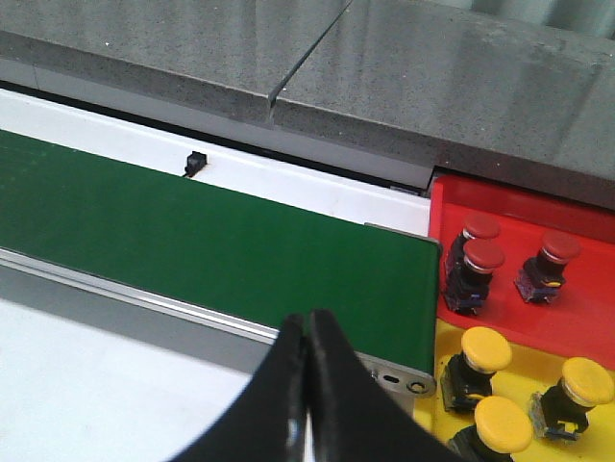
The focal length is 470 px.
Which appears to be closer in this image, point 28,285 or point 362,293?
point 362,293

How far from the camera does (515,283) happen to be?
52.4 centimetres

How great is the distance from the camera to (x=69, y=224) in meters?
0.422

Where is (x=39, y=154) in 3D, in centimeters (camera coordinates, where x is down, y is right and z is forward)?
(-6.8, -27.4, 49.5)

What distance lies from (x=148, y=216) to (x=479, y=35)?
0.757m

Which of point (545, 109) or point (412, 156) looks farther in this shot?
point (545, 109)

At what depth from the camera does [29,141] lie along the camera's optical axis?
509 mm

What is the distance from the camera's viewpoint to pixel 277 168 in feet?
2.120

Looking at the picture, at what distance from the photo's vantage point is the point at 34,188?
45.4 centimetres

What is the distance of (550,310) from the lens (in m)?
0.499

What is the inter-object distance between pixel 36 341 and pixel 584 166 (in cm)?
60.2

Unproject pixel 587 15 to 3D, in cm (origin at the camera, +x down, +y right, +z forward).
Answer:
(-44.4, 61.7, 103.9)

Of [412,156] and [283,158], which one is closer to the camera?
[412,156]

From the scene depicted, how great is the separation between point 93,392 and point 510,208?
20.21 inches

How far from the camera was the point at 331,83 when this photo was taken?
653 mm

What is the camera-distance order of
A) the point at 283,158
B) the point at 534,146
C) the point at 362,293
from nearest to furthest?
the point at 362,293, the point at 534,146, the point at 283,158

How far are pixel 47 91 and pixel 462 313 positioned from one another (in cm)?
65.2

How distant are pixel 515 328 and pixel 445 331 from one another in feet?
0.300

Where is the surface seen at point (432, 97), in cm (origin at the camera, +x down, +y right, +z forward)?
(-16.9, 17.8, 65.9)

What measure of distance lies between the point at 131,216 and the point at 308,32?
501 mm

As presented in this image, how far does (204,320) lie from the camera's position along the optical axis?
1.228ft

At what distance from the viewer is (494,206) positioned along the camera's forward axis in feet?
2.018

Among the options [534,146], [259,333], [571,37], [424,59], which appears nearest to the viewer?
[259,333]
